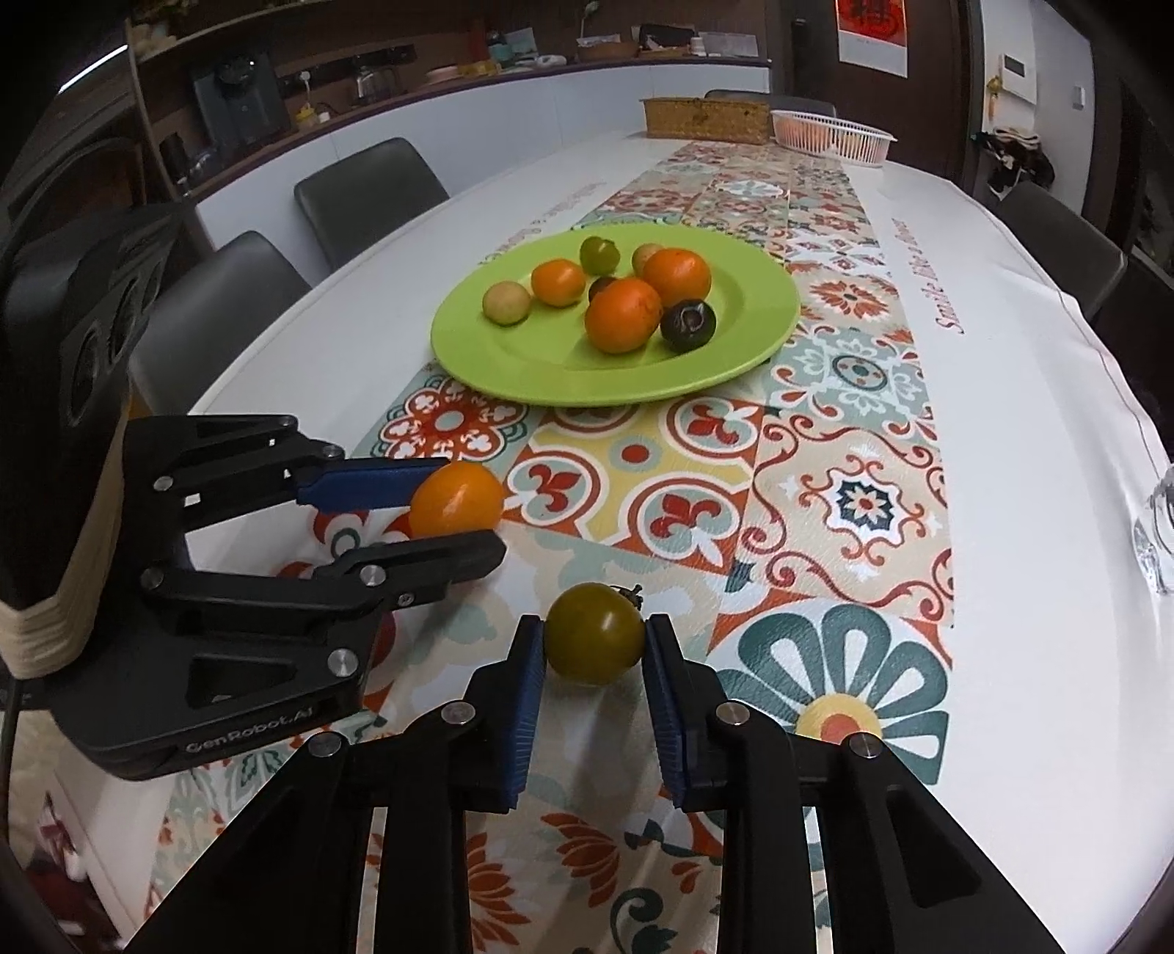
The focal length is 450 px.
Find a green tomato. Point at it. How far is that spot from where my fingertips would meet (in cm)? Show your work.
Where the fingertips would meet: pixel (597, 630), depth ~ 12.9 cm
Green tomato: pixel (595, 630), depth ~ 10.9 cm
Forward = object depth - fingertip depth = 10.9 - 12.9 = -2.0 cm
Right of the fingertips ~ -0.1 cm
Down from the fingertips ~ -0.5 cm
Total distance = sqrt(forward**2 + right**2 + down**2) = sqrt((-2.0)**2 + (-0.1)**2 + (-0.5)**2) = 2.1 cm
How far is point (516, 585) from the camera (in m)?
0.16
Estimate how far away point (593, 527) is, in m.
0.17
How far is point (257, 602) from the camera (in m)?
0.08
